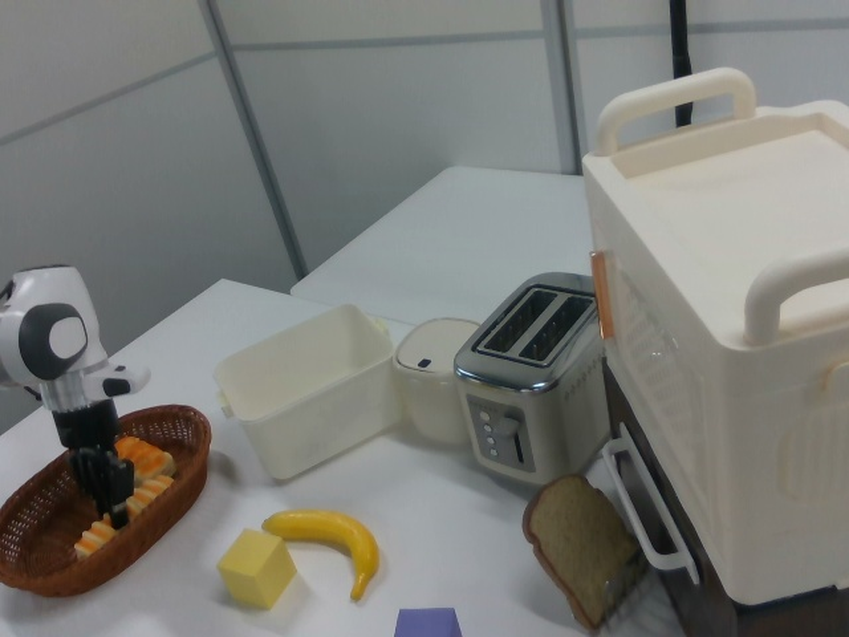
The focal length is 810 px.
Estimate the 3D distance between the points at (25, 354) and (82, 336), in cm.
8.7
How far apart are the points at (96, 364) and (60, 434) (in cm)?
10.6
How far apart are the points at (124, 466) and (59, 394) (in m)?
0.122
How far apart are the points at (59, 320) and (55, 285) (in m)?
0.066
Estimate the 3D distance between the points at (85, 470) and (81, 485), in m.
0.043
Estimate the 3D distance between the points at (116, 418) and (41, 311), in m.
0.199
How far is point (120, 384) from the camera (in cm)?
102.6
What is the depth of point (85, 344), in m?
0.985
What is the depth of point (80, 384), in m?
1.013
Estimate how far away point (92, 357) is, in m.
1.025
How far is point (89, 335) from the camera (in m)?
1.022
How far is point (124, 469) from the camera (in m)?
1.036
